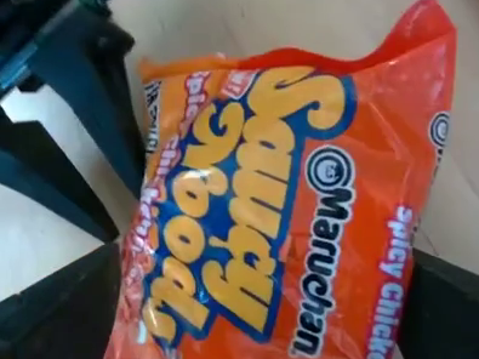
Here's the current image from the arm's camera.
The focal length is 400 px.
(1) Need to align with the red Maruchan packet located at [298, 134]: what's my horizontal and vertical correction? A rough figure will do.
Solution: Roughly 1 centimeter right and 4 centimeters up.
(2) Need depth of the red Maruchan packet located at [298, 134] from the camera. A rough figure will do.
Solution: That's 9 centimeters.
